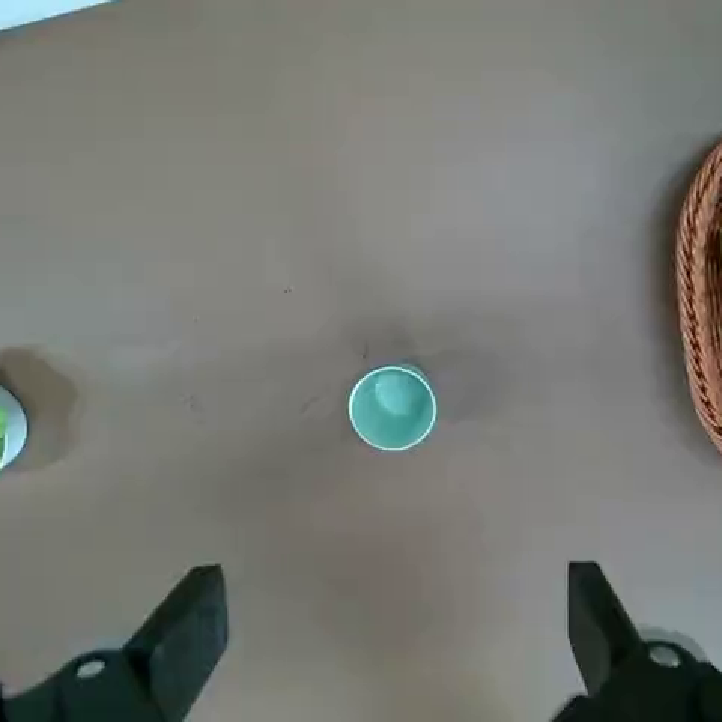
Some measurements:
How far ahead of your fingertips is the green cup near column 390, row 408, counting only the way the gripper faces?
It's 17.2 inches.
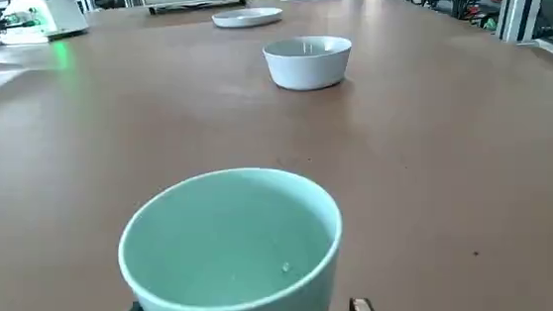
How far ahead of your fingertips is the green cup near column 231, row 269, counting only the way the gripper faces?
It's 0.5 inches.
